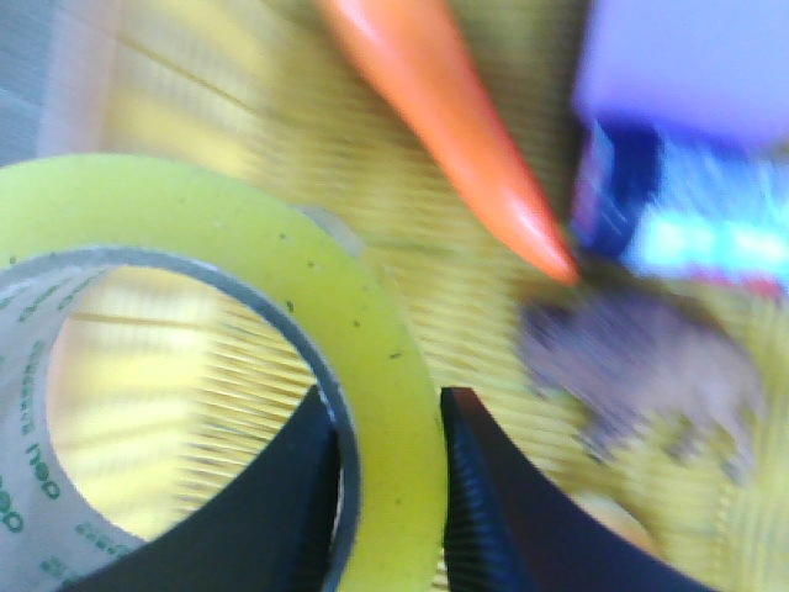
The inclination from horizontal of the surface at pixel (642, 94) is 41°.
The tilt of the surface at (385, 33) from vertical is 63°.
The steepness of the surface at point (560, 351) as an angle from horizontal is 25°.
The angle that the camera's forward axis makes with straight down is 8°.
